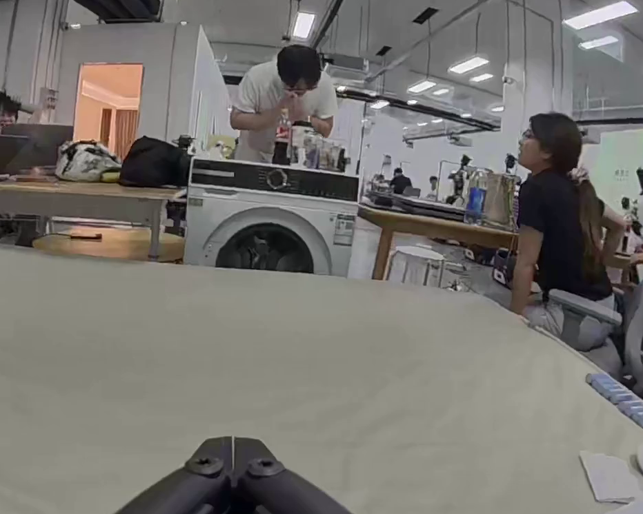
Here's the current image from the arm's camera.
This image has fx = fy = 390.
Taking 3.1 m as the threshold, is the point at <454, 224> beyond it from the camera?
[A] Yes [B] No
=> B
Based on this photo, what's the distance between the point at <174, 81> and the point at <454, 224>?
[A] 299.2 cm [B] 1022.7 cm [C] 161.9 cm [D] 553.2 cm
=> D
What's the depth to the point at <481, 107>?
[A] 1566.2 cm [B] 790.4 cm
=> B
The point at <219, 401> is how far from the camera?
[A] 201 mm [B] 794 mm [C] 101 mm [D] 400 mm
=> D
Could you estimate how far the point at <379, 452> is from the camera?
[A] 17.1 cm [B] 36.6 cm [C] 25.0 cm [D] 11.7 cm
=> B
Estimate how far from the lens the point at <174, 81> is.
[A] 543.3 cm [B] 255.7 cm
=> A
